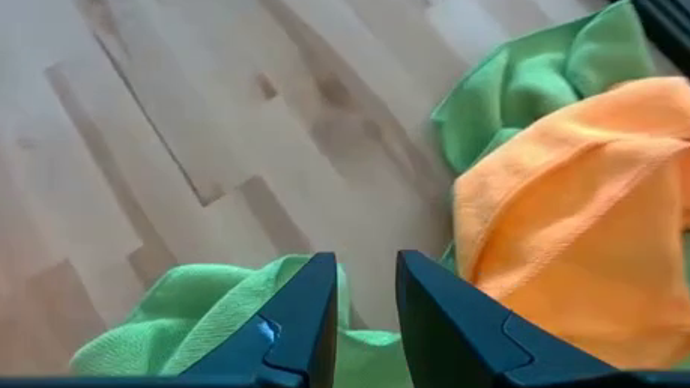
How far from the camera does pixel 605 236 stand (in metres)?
0.259

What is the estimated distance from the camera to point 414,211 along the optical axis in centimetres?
33.3

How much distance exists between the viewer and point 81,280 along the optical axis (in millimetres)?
301

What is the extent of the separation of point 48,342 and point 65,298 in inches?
1.05

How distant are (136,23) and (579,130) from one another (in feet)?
1.046

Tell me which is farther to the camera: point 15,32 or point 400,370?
point 15,32

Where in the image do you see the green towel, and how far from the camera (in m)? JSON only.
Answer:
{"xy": [199, 310], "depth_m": 0.290}

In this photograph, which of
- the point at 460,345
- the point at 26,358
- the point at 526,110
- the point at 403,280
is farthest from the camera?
the point at 526,110

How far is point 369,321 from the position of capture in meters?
0.307

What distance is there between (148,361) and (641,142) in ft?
0.945

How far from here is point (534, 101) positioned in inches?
13.58

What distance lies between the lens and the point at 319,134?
34.7cm

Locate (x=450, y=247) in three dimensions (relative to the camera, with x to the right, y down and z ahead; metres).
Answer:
(0.067, 0.034, 0.316)

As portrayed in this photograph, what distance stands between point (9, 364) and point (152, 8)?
0.265 meters

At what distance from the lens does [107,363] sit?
247 millimetres

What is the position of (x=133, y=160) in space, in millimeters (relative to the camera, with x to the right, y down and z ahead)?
(-145, -23, 329)

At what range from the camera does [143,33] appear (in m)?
0.363

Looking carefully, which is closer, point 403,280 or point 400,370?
point 403,280
